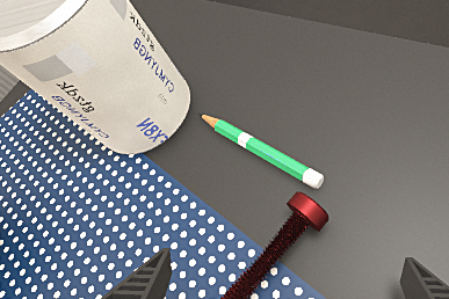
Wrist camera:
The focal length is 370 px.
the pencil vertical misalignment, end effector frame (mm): up: 16
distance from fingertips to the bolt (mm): 33
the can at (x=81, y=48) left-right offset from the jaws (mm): left: 99
